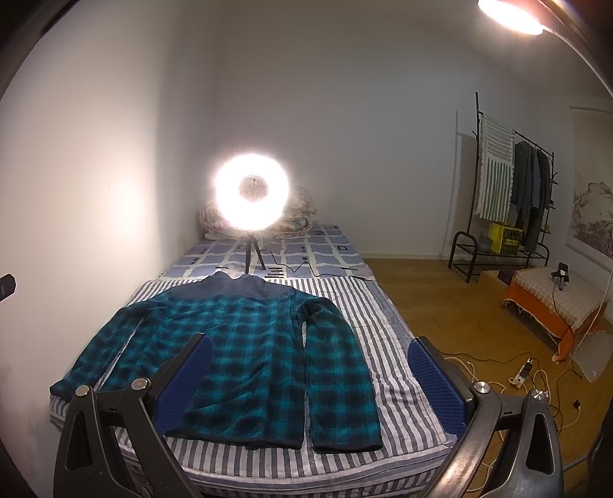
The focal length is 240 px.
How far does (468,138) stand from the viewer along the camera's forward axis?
1923 mm

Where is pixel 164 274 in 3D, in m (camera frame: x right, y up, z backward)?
(-0.699, -0.046, -1.015)

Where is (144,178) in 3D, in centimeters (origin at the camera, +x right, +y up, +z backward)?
(-71.3, 37.7, -81.1)

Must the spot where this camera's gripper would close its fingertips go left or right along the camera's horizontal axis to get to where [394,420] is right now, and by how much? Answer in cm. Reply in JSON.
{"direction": "right", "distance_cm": 17.1}

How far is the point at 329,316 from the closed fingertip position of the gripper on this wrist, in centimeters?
56.9

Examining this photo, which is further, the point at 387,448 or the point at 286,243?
the point at 286,243

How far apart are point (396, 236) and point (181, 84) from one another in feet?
7.373

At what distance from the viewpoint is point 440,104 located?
177.3 centimetres

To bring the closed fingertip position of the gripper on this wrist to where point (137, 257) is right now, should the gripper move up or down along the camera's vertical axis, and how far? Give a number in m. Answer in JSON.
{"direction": "up", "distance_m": 0.068}

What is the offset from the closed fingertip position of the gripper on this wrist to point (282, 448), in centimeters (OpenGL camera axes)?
(-4.8, -29.6, -21.0)

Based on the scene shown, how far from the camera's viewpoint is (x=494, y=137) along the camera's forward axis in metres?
1.574

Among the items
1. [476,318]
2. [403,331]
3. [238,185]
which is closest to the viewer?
[403,331]

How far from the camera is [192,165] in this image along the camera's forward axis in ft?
4.442

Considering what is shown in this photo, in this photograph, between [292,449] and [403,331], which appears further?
[403,331]

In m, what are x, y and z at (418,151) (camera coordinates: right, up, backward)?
(1.087, 1.110, -1.979)

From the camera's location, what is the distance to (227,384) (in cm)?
47.3

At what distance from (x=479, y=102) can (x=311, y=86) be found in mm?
1897

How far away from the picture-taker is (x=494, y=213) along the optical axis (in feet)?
6.318

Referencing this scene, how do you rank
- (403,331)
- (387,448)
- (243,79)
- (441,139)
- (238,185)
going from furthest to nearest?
(441,139) → (243,79) → (238,185) → (403,331) → (387,448)

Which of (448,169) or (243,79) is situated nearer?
(243,79)

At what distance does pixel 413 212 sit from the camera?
2212mm

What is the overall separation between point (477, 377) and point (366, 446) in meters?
0.917

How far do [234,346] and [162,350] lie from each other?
0.665ft

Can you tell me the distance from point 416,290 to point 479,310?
1.717ft

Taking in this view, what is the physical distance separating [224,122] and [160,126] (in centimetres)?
99.6

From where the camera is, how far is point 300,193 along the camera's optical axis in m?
1.481

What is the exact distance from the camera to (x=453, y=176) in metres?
2.103
